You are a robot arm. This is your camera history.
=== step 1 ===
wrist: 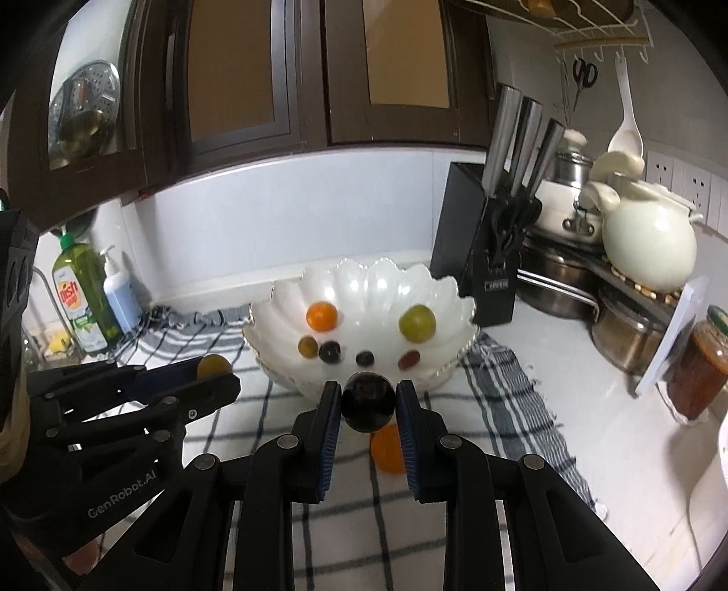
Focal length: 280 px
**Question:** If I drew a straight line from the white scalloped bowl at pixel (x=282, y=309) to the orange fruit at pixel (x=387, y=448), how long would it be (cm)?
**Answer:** 25.5cm.

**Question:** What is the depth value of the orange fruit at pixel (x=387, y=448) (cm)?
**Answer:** 21.4cm.

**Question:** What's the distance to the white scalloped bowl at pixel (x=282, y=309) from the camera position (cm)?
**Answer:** 39.2cm.

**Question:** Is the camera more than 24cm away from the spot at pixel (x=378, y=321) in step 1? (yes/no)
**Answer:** Yes.

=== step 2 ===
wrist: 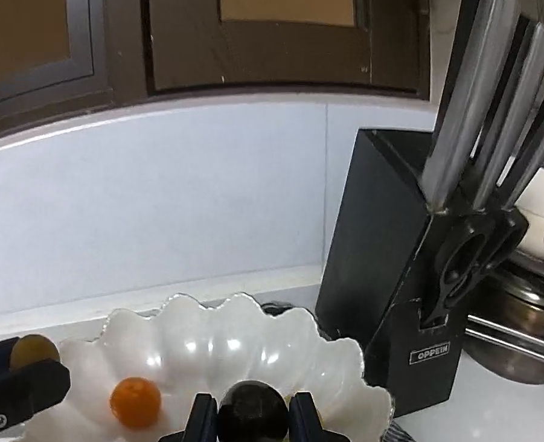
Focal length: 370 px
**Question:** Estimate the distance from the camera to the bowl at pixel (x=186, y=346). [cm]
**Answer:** 33.2cm.

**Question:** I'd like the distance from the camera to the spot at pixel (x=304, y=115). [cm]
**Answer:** 37.1cm.

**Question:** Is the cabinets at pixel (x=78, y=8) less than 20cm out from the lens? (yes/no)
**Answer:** No.

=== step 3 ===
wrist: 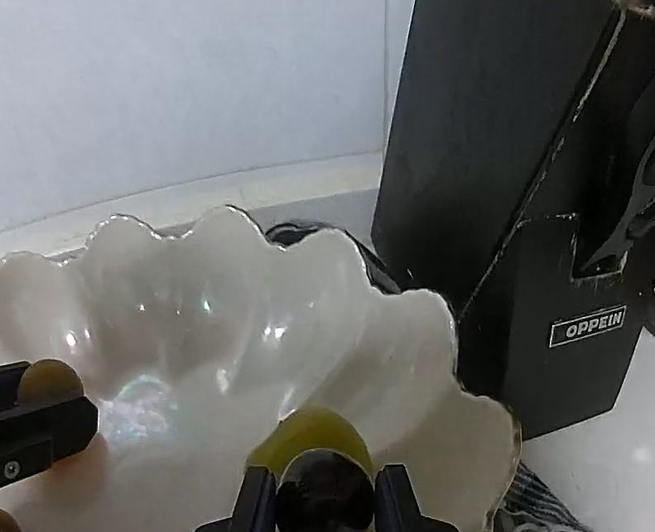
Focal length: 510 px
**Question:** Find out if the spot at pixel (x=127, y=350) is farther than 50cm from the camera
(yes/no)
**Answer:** No.

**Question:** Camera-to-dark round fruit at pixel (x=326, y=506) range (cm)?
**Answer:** 10.6cm.

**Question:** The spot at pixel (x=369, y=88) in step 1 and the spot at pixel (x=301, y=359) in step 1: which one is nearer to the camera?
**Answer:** The spot at pixel (x=301, y=359) in step 1.

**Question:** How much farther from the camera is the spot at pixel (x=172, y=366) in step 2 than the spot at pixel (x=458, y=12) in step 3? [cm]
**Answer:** 16.1cm.

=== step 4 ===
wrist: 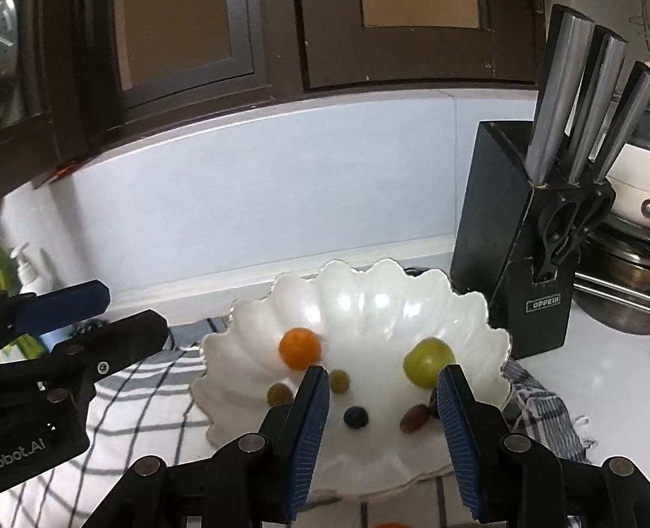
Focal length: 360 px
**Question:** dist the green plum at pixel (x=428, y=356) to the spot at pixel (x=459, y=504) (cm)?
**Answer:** 13.4cm.

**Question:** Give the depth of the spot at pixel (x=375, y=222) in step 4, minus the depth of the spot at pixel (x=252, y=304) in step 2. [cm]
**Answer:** 11.3cm.

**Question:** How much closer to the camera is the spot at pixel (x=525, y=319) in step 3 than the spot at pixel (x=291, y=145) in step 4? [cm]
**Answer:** 22.1cm.

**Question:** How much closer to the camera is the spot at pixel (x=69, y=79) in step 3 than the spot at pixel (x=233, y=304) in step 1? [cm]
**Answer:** 22.9cm.

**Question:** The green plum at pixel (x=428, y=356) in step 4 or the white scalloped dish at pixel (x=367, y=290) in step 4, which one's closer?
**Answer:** The green plum.

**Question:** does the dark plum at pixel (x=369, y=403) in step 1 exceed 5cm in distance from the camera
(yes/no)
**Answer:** Yes.

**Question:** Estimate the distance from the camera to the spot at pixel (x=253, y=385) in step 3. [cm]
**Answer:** 24.0cm.

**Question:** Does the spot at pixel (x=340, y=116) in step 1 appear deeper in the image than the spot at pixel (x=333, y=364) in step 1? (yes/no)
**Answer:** Yes.

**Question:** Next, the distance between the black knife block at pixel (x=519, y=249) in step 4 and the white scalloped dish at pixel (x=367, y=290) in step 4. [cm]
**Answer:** 18.3cm.

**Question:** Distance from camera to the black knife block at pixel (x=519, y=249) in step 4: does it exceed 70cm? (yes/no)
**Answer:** No.

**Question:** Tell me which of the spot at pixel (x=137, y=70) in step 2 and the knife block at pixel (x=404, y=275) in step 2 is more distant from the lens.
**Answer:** The spot at pixel (x=137, y=70) in step 2.

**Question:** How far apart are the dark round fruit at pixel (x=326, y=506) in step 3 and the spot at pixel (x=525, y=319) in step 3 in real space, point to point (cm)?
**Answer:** 11.1cm.

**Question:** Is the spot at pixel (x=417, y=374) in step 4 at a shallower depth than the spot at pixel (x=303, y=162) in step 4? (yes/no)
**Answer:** Yes.

